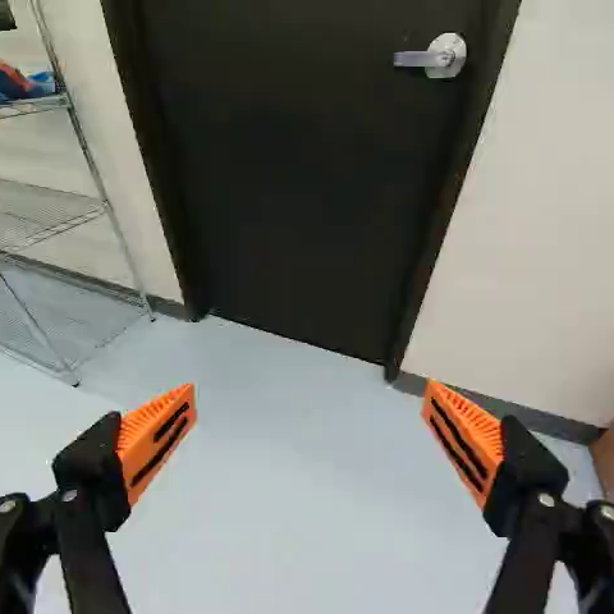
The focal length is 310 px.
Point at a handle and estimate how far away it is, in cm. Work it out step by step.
Position in the image: (432, 55)
Edge pixels: (394, 55), (466, 55)
Size in pixels = 466 − 394 = 72 px
Actual size ≈ 15.0 cm
Depth = focal length × actual size / size in pixels = 310 × 15.0 / 72 = 64.6 cm
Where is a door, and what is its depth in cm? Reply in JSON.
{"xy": [292, 166], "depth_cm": 90.6}
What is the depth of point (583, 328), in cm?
79.5
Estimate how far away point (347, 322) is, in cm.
118.3
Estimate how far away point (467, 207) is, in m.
0.739
